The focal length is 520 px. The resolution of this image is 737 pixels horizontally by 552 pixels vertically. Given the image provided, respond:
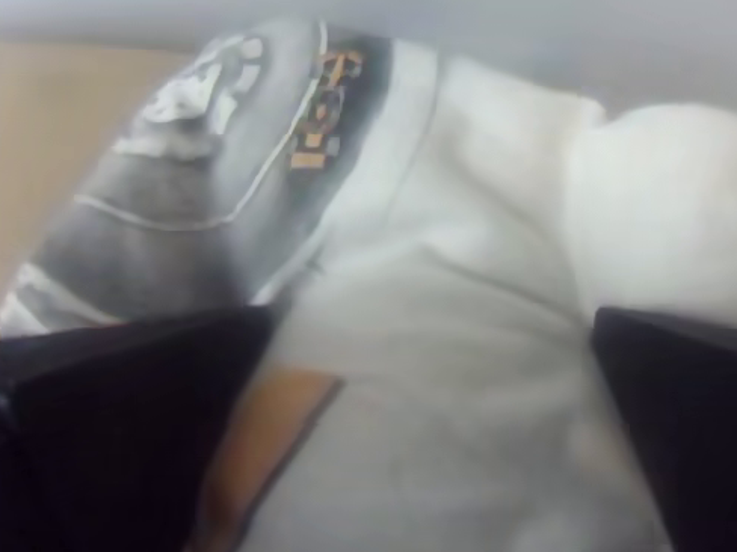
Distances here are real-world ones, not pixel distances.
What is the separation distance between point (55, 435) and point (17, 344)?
1.5 cm

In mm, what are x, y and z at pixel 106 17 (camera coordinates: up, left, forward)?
(200, 226, 351)

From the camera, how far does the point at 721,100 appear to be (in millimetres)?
427

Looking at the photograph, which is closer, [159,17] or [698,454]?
[698,454]

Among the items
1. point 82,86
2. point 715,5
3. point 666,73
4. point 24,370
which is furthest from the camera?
point 666,73

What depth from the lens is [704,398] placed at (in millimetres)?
65

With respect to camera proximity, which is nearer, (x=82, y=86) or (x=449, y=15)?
(x=82, y=86)

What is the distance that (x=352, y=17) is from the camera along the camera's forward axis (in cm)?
36.5

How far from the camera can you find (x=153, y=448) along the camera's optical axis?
71 millimetres

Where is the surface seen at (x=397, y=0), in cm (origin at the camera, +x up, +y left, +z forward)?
(20.7, -1.8, 35.2)

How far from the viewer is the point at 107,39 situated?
14.50 inches

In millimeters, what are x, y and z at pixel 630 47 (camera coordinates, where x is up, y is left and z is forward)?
(197, -228, 381)

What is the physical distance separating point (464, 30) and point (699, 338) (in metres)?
0.371

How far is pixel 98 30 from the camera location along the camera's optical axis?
361 mm

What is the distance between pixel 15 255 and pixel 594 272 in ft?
0.677

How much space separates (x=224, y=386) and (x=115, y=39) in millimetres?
398

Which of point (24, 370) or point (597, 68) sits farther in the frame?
point (597, 68)

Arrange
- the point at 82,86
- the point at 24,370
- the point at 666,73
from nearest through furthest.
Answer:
the point at 24,370 < the point at 82,86 < the point at 666,73

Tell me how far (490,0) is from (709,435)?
1.229 feet

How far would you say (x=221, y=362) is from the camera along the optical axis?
0.091 metres

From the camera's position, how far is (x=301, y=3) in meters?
0.353

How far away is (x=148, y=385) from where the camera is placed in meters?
0.070

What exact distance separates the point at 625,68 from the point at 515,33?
0.117 meters
